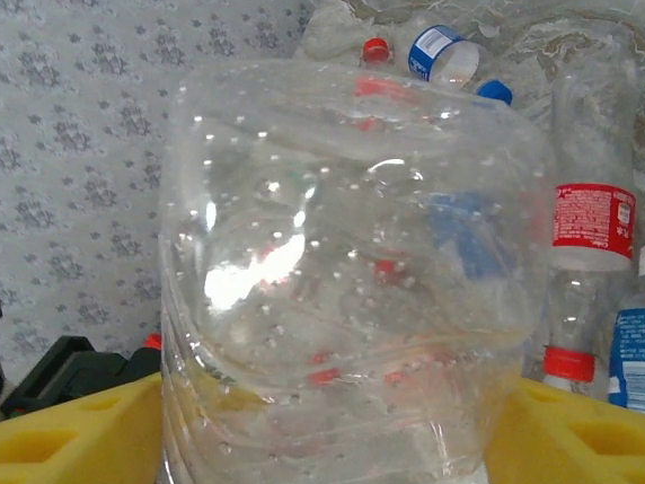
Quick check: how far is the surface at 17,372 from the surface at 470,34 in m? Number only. 0.737
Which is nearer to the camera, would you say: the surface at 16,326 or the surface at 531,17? surface at 531,17
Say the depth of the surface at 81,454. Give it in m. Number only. 0.064
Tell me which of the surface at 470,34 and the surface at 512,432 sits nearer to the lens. surface at 512,432
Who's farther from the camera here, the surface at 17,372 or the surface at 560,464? surface at 17,372
